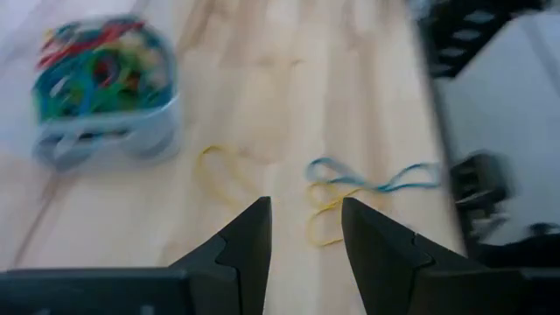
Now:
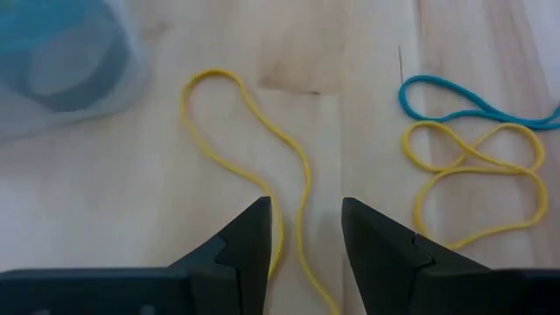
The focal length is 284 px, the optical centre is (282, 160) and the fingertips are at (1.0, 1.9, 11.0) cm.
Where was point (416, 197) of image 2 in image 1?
[310, 219]
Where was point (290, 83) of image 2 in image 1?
[254, 155]
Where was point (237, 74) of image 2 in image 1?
[227, 149]
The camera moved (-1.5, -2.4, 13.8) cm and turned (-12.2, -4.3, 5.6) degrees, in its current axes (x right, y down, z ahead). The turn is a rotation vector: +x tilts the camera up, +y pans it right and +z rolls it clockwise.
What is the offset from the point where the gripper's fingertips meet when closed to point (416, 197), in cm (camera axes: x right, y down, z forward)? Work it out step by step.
Match in image 1: (310, 219)
Lens distortion: small
Without the rotation = (310, 219) rotated by (12.2, 4.3, -5.6) degrees = (334, 154)
Parallax in x = 334 − 416 = -82 px
Pixels from centre = 334 − 282 = 52 px
Depth = (focal length × move right − pixels from centre × move ahead) ÷ parallax = (284 × (-1.5) − 52 × 13.8) ÷ (-82) = (-426 − 717.6) ÷ (-82) = -1143.6 ÷ (-82) = 13.9 cm
Right of the camera = (x − centre x) × depth ÷ focal length = (416 − 282) × 13.9 ÷ 284 = 6.6 cm
Down from the camera = (y − centre y) × depth ÷ focal length = (197 − 160) × 13.9 ÷ 284 = 1.8 cm
Offset = (right, down, depth) − fingertips = (6.6, 1.8, 13.9) − (1.0, 1.9, 11.0) = (5.6, -0.1, 2.9) cm
Is that point where the fingertips would close? no
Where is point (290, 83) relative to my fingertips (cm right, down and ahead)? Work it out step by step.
Match in image 1: (254, 155)
Lens distortion: small, but there's too little parallax to triangulate reliably
Depth by eye ≈ 14.8 cm
Right of the camera = (x − centre x) × depth ÷ focal length = (290 − 282) × 14.8 ÷ 284 = 0.4 cm
Down from the camera = (y − centre y) × depth ÷ focal length = (83 − 160) × 14.8 ÷ 284 = -4.0 cm
Offset = (right, down, depth) − fingertips = (0.4, -4.0, 14.8) − (1.0, 1.9, 11.0) = (-0.6, -5.9, 3.8) cm
Is that point where the fingertips would close? no
